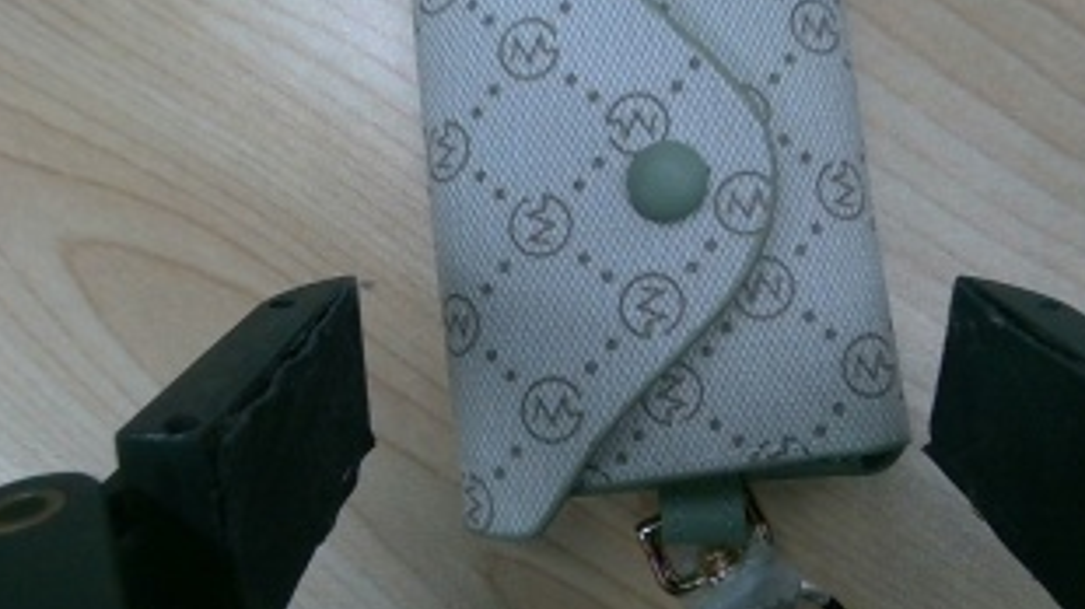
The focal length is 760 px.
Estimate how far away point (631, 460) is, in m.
0.10
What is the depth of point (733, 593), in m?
0.11
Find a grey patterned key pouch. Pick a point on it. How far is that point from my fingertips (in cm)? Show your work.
Where the fingertips would meet: pixel (646, 313), depth ≈ 11.2 cm
Grey patterned key pouch: pixel (652, 183), depth ≈ 9.9 cm
Forward = object depth − fingertip depth = 9.9 − 11.2 = -1.3 cm
Right of the fingertips ≈ 0.0 cm
Down from the fingertips ≈ -1.8 cm
Total distance = √(forward² + right² + down²) = √((-1.3)² + 0.0² + (-1.8)²) = 2.2 cm
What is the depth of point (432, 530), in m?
0.12
